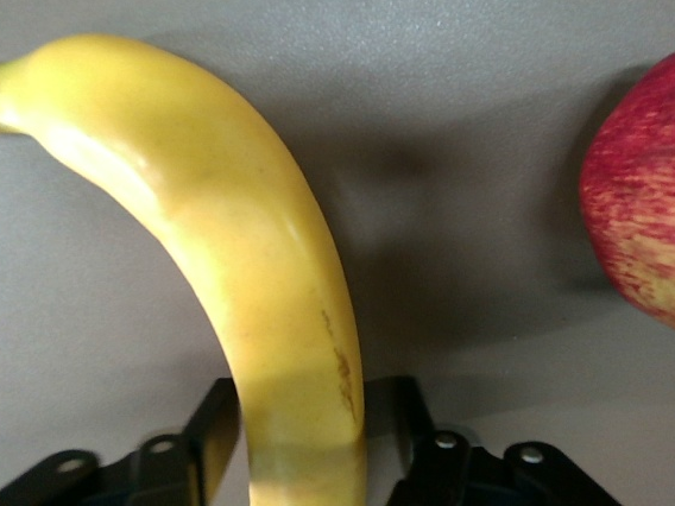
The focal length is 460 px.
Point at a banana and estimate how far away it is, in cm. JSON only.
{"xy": [250, 245], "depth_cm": 10.4}
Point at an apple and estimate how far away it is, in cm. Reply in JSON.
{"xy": [664, 234], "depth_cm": 8.8}
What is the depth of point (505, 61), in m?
0.12
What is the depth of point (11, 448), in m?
0.17
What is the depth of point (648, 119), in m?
0.10
